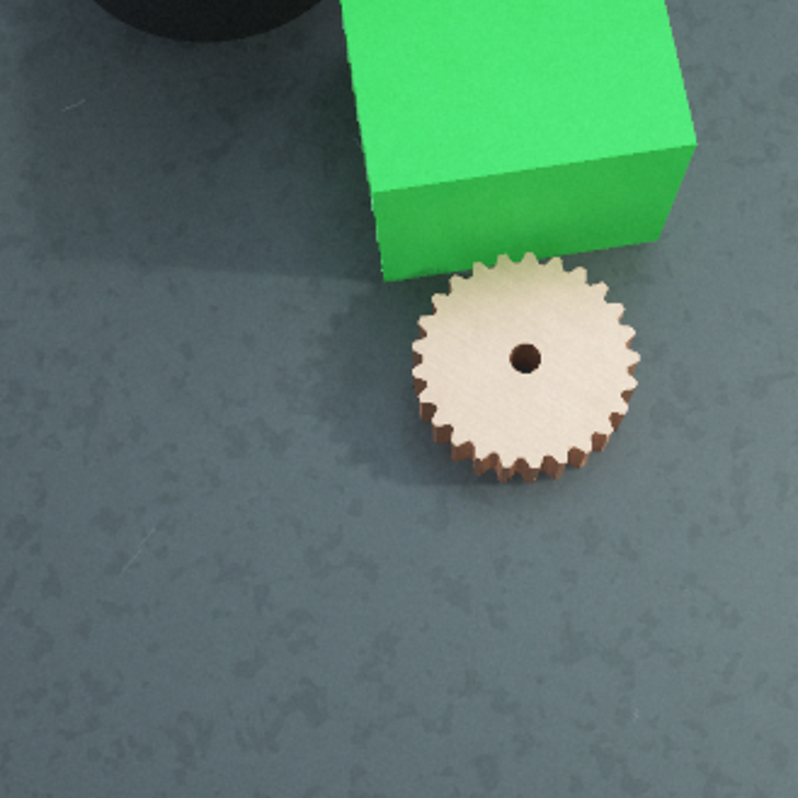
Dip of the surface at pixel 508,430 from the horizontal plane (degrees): 0°
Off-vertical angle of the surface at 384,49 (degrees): 90°
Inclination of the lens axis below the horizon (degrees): 73°
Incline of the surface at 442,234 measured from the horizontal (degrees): 90°
